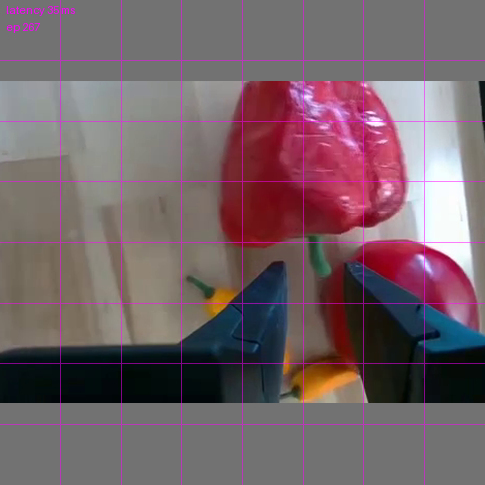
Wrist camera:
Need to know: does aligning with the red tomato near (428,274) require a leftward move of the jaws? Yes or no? No
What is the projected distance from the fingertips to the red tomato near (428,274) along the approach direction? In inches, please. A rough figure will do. Looking down the gripper's axis, the fingertips are behind the red tomato near (428,274) by 1 in.
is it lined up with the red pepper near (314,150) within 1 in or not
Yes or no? No
